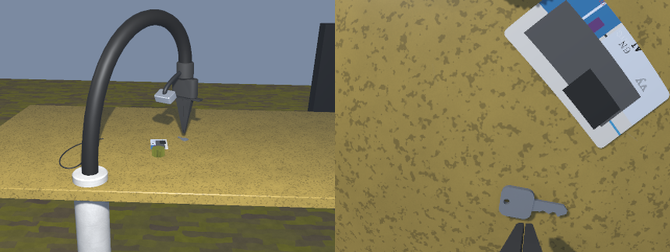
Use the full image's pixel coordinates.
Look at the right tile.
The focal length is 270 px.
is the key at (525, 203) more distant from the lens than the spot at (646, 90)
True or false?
True.

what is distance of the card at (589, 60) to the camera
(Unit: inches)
Approximately 5.5 in.

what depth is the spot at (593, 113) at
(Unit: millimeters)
Somewhere near 146 mm.

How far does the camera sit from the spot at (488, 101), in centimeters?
Estimated at 15.4 cm.

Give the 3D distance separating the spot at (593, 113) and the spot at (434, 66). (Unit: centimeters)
They're about 9.4 cm apart.

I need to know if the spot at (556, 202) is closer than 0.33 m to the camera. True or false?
True.

